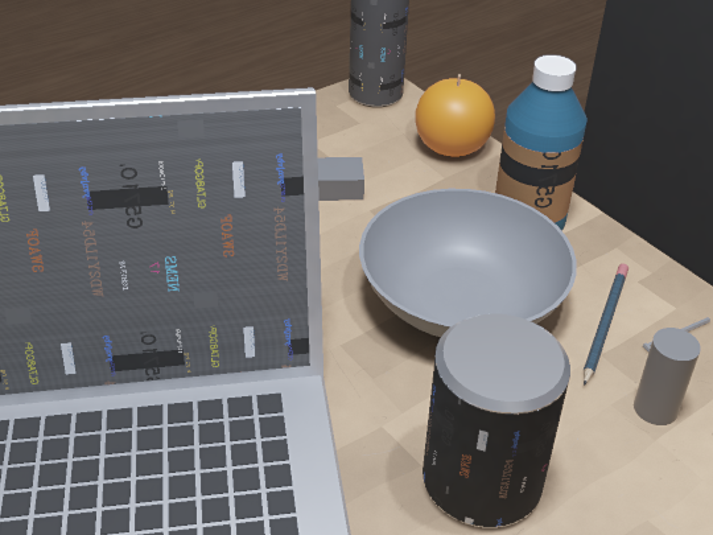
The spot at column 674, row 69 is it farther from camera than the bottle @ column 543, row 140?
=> yes
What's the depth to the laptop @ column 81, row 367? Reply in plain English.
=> Along the camera's viewing axis, the laptop @ column 81, row 367 is 63 cm out.
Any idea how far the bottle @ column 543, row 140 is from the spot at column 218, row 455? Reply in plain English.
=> Going straight from the bottle @ column 543, row 140 to the spot at column 218, row 455 covers 33 cm.
